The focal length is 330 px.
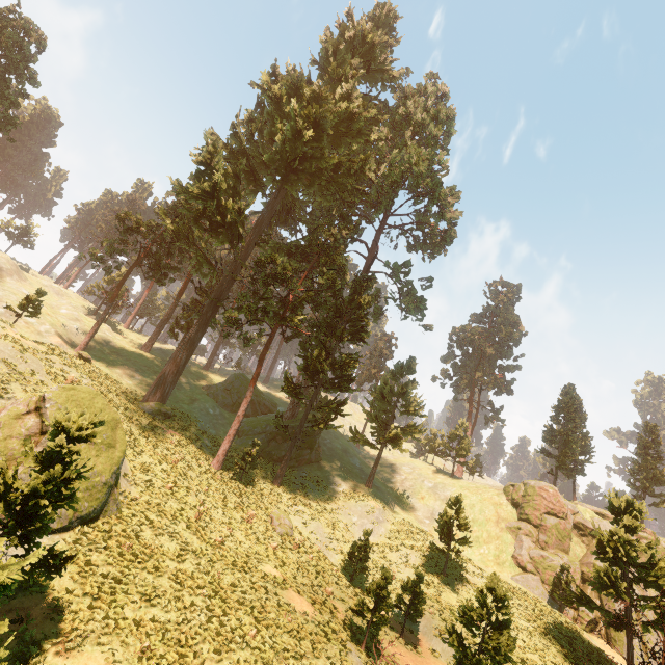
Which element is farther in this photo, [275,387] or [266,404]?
[275,387]

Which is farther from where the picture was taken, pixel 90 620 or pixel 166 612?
pixel 166 612

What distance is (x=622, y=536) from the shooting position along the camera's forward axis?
22.1 meters

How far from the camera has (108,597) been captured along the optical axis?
11.7 metres

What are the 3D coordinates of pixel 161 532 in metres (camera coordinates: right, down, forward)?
(-8.19, 9.59, 15.94)

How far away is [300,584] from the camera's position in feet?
60.0

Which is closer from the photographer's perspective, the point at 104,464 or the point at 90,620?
the point at 90,620

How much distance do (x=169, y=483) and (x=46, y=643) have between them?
10.7 meters

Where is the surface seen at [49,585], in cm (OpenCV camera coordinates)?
(-937, 837, 1100)

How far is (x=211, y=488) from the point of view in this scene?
2356 cm

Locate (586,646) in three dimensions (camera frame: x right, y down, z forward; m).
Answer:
(18.47, 22.85, 24.17)

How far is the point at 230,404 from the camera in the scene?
43.7 metres

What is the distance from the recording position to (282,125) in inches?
1384

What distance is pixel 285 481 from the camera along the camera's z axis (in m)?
32.9

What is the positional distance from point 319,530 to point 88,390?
20.2 metres

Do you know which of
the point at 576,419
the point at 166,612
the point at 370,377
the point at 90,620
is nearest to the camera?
the point at 90,620

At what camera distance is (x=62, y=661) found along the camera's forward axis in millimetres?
9344

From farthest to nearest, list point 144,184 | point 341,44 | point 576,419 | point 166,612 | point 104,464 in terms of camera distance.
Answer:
1. point 144,184
2. point 576,419
3. point 341,44
4. point 104,464
5. point 166,612

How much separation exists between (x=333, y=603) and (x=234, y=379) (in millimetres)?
31154

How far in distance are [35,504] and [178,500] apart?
10.4m

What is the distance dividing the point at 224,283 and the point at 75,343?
17986mm

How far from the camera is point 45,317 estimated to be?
35.2 m

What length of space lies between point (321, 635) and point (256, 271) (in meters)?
28.5
